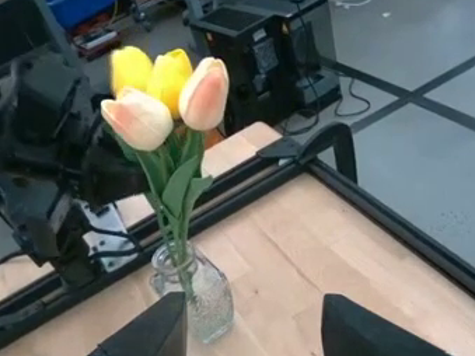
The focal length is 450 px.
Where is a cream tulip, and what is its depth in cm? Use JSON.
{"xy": [136, 114], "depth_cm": 28.8}
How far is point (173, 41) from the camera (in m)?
3.672
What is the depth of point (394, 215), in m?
0.556
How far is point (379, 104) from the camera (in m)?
2.283
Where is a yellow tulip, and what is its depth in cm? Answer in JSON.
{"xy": [131, 62], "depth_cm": 31.3}
